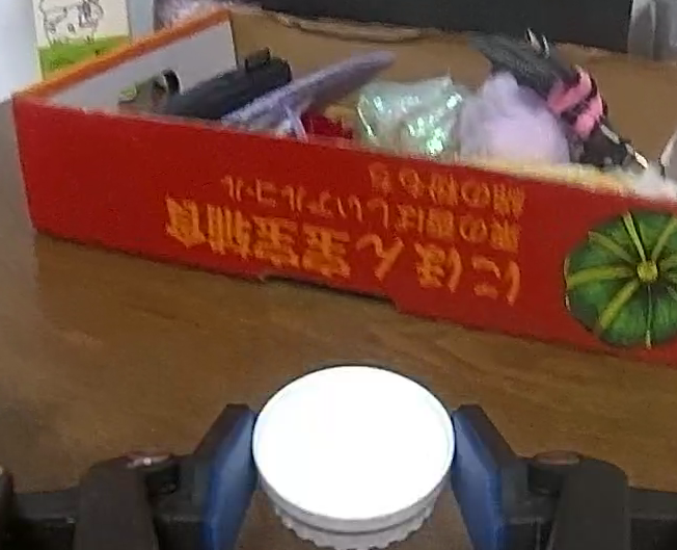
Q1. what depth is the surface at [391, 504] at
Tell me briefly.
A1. Looks like 12.2 cm.

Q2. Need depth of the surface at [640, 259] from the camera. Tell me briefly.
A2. Roughly 26.8 cm.

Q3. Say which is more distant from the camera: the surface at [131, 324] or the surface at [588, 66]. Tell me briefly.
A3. That would be the surface at [588, 66].

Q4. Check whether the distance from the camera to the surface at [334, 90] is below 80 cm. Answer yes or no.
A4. Yes

